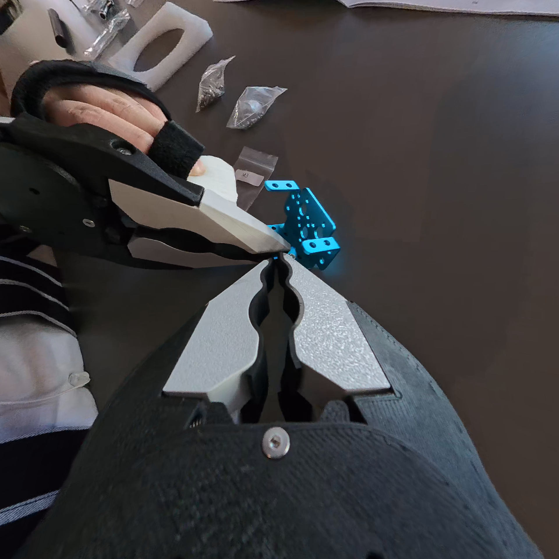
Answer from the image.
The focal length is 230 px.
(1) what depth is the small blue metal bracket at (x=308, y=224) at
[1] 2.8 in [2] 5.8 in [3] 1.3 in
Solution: [2]
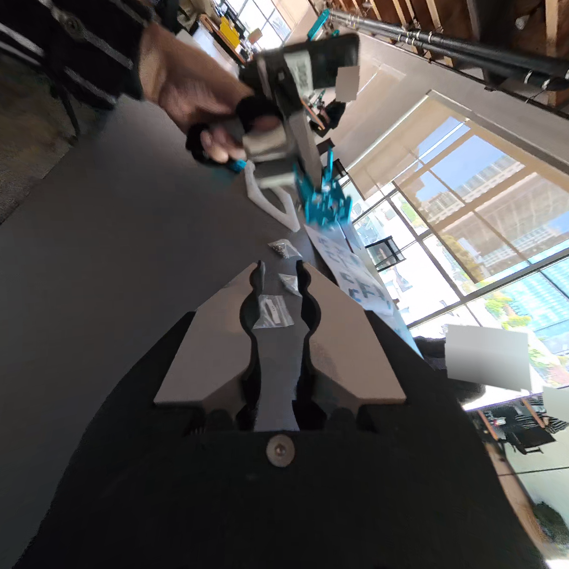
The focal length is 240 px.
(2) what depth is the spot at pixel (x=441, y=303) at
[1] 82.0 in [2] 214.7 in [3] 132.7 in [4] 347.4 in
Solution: [3]
